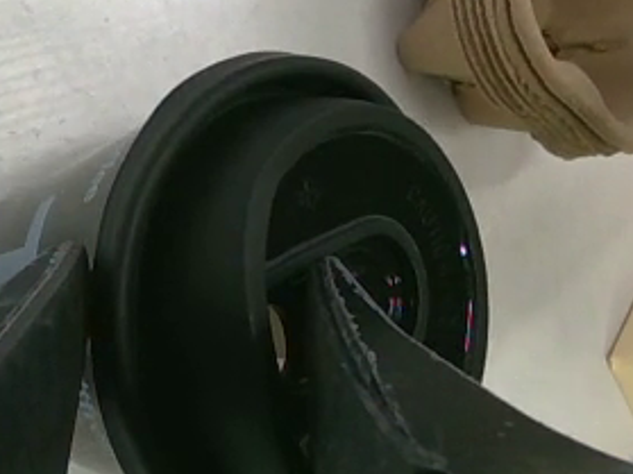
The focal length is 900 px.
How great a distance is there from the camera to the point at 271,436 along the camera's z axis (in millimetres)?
129

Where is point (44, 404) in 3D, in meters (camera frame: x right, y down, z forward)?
(-0.035, 0.022, 0.115)

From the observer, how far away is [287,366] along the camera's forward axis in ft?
0.455

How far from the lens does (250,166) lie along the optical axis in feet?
0.446

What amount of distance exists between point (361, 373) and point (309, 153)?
0.062 meters

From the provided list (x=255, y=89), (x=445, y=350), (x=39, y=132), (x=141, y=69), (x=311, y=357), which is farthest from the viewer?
(x=141, y=69)

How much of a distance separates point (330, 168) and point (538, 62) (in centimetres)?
15.5

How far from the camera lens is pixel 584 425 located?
0.415m

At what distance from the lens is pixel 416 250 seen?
0.555ft

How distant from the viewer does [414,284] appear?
0.170 m

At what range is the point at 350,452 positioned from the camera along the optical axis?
93 mm

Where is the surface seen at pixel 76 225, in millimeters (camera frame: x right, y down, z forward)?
(-43, -2, 157)

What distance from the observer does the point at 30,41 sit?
0.227m

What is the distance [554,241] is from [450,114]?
8.8cm

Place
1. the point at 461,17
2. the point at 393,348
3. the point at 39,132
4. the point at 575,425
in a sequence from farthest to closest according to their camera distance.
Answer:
the point at 575,425
the point at 461,17
the point at 39,132
the point at 393,348

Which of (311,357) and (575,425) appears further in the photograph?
(575,425)

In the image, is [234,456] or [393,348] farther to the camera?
[234,456]

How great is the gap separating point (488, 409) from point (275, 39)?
8.80 inches

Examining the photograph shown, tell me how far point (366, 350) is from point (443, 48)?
0.233 m

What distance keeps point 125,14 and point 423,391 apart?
0.620ft

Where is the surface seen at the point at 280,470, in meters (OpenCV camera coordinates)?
(-0.005, 0.034, 0.132)

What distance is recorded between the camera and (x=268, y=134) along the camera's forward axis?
14.1 centimetres

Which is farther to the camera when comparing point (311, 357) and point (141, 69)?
point (141, 69)
